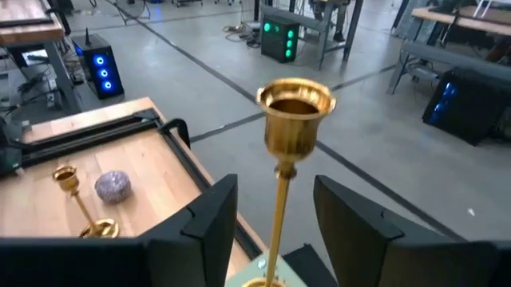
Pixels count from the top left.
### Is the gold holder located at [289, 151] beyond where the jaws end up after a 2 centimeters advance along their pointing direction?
Nope

